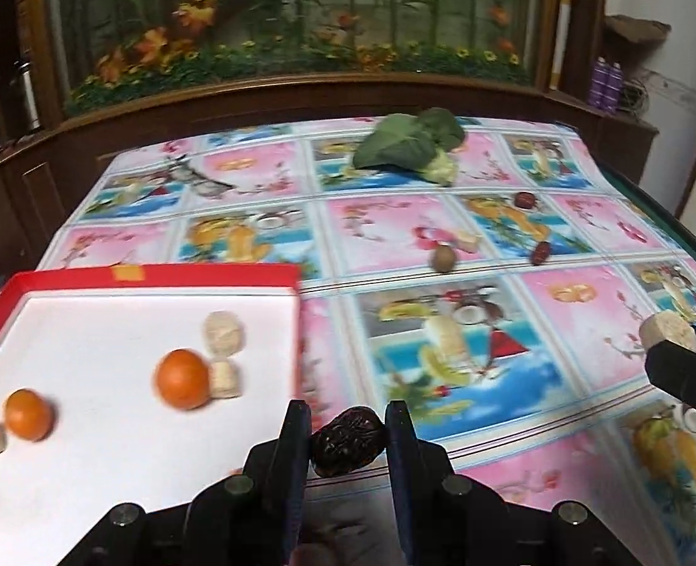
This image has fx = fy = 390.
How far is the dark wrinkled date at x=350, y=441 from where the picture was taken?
0.110m
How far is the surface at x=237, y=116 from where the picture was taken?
1.087m
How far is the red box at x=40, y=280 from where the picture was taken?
0.245m
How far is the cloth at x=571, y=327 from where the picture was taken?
0.253m
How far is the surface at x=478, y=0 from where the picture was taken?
1.035m
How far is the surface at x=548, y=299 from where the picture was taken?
0.276m
